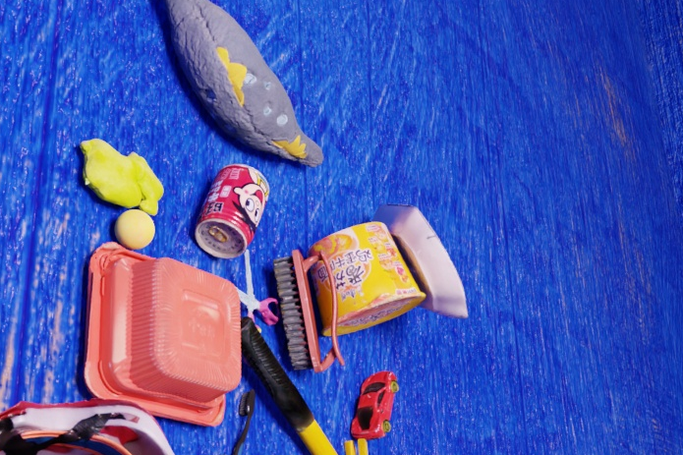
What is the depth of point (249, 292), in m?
1.024
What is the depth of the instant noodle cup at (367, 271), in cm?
114.3
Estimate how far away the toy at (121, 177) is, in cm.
92.4
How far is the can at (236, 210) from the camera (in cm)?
102.1
